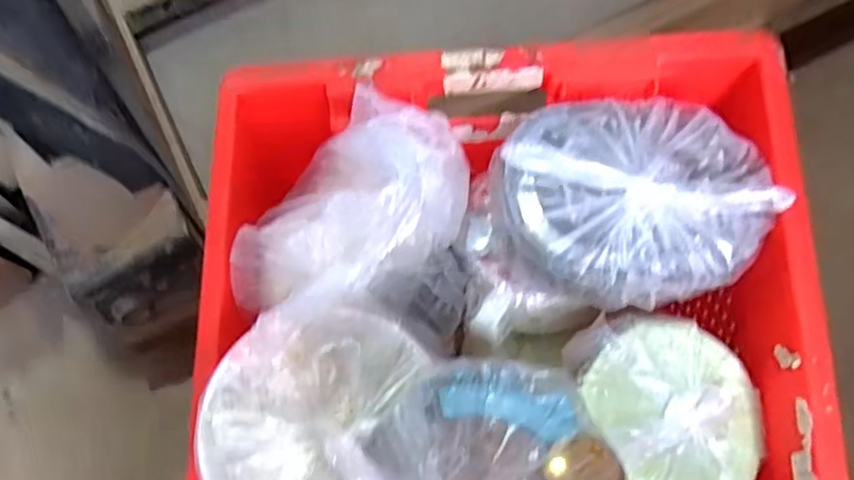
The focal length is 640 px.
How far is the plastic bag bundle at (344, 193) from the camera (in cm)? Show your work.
Edge pixels: (426, 110), (261, 312)
Real size ≈ 18.4 cm
Apparent size = √((426 - 261)² + (312 - 110)²) = 261 px
Depth = focal length × real size / apparent size = 640 × 18.4 / 261 = 45.1 cm
